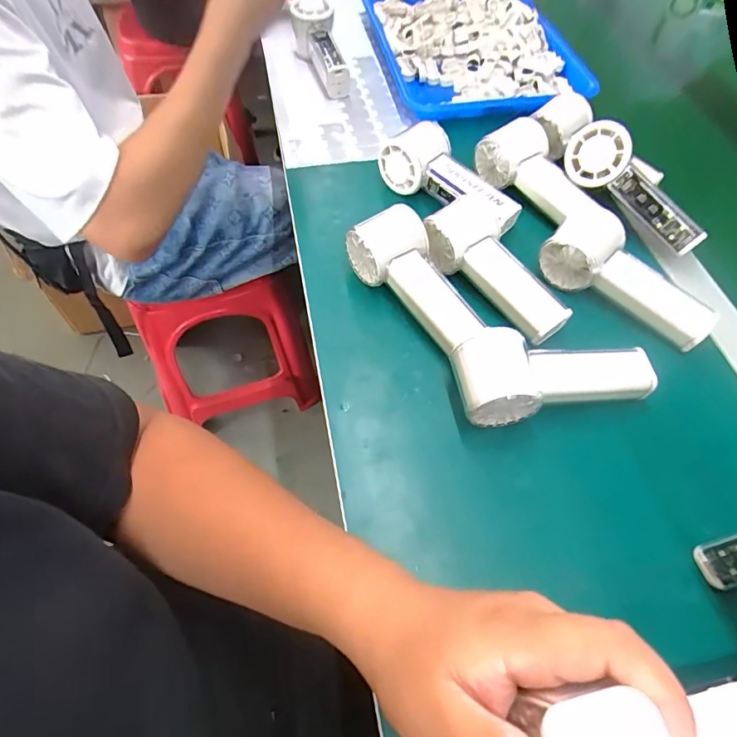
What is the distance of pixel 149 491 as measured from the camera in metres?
0.29

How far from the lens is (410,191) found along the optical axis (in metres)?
0.51

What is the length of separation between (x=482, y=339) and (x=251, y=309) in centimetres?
63.2

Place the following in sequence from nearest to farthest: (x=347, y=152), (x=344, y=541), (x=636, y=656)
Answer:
1. (x=636, y=656)
2. (x=344, y=541)
3. (x=347, y=152)

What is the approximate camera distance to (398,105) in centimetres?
61.4

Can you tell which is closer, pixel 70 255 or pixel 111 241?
pixel 111 241

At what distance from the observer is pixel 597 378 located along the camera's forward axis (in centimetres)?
36.8

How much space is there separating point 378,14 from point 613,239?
0.52m

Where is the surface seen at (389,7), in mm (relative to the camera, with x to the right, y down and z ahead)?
(31, -521, 689)

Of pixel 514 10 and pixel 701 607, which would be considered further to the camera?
pixel 514 10

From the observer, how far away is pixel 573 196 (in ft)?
1.57

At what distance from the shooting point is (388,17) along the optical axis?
680mm

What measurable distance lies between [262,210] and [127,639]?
599mm

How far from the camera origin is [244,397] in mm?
1059

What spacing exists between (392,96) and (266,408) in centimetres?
74.1

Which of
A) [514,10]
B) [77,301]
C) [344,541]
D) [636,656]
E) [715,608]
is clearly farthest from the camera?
[77,301]

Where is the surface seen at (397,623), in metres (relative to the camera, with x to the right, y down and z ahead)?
(0.013, 0.113, 0.212)

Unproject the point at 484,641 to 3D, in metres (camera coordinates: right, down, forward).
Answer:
(0.044, 0.103, 0.180)

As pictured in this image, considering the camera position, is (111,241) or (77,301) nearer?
(111,241)

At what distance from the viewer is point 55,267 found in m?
0.70

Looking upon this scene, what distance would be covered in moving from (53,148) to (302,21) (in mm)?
358

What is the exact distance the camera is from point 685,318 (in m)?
0.40

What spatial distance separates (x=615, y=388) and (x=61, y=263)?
73.4cm
